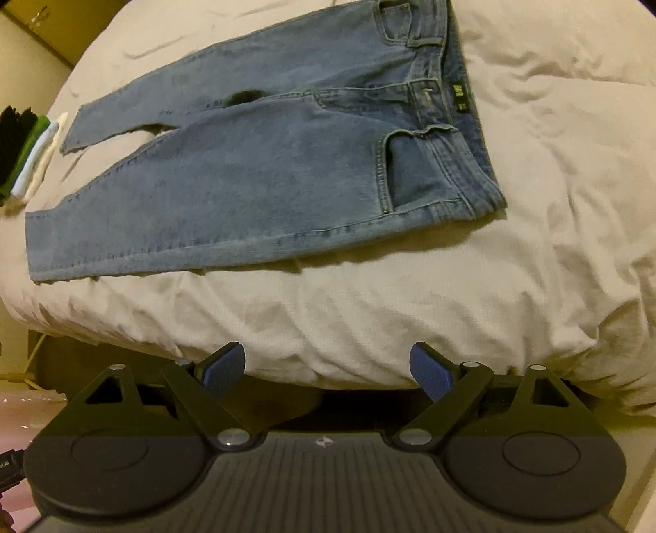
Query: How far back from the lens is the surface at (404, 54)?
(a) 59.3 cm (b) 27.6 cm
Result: b
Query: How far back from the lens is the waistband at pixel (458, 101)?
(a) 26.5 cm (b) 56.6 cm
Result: a
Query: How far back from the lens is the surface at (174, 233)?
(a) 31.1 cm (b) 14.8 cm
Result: a
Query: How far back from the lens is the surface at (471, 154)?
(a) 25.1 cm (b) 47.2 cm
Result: a
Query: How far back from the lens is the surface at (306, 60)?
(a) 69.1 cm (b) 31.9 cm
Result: b
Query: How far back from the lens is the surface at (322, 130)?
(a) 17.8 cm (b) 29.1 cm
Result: b
